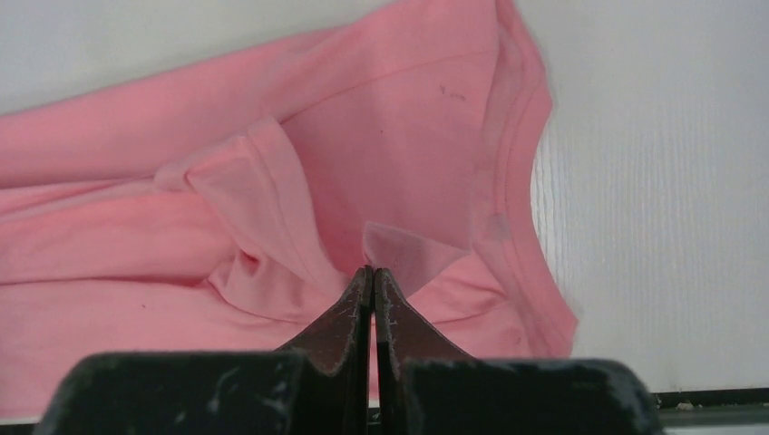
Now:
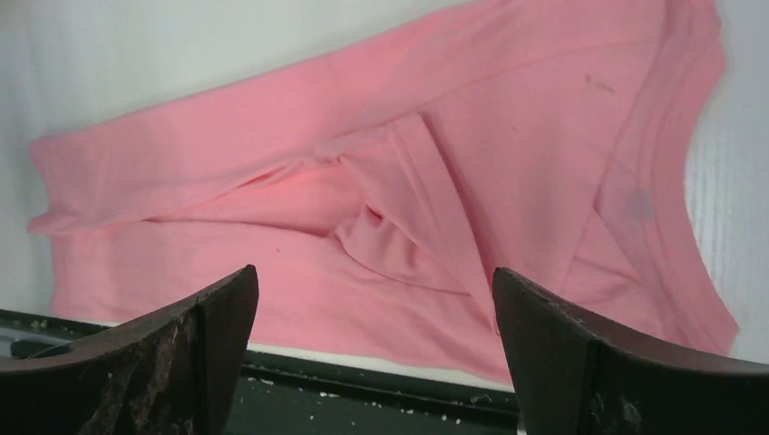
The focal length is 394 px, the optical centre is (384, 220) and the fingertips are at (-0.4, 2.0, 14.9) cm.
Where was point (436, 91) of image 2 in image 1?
[296, 104]
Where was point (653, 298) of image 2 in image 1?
[516, 308]
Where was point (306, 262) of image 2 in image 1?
[179, 315]
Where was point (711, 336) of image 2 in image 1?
[559, 331]
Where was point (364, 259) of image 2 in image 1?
[245, 305]
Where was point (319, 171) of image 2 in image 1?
[176, 208]
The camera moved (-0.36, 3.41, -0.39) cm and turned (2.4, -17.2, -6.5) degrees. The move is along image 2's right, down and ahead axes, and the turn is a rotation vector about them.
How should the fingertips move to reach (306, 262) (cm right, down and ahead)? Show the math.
Match in image 1: (179, 315)
Lens distortion: small
Corrected for the turn = (179, 315) rotated by (-2.4, 17.2, 6.5) degrees = (302, 307)
Shift in y = 307 - 262 = 45 px
Pixels from centre = 307 - 220 = 87 px
Depth = (focal length * move down - pixels from centre * move ahead) / shift = (394 * 3.41 - 87 * (-0.39)) / 45 = (1343.54 - (-33.93)) / 45 = 1377.47 / 45 = 30.6 cm
Right of the camera = (x - centre x) * depth / focal length = (306 - 384) * 30.6 / 394 = -6.1 cm
Down from the camera = (y - centre y) * depth / focal length = (262 - 220) * 30.6 / 394 = 3.3 cm
From the fingertips = (right, down, depth) - fingertips = (-6.1, 3.3, 30.6) - (-0.4, 2.0, 14.9) = (-5.7, 1.3, 15.7) cm
Between the fingers? no
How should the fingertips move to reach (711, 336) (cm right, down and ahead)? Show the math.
Match in image 1: (559, 331)
Lens distortion: small
Corrected for the turn = (559, 331) rotated by (-2.4, 17.2, 6.5) degrees = (713, 406)
Shift in y = 406 - 336 = 70 px
Pixels from centre = 406 - 220 = 186 px
Depth = (focal length * move down - pixels from centre * move ahead) / shift = (394 * 3.41 - 186 * (-0.39)) / 70 = (1343.54 - (-72.54)) / 70 = 1416.08 / 70 = 20.2 cm
Right of the camera: about 17.1 cm
Down from the camera: about 6.1 cm
From the fingertips = (right, down, depth) - fingertips = (17.1, 6.1, 20.2) - (-0.4, 2.0, 14.9) = (17.5, 4.1, 5.3) cm
Between the fingers? no
